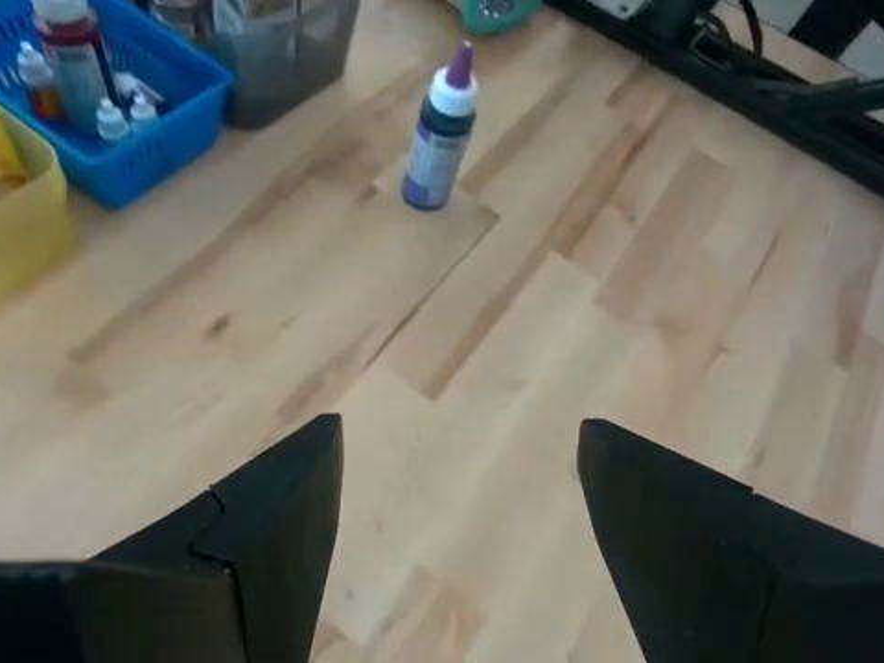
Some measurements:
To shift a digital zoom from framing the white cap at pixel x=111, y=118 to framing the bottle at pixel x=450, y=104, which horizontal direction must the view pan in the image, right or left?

right

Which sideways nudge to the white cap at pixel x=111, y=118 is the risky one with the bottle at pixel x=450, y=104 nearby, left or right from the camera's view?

right

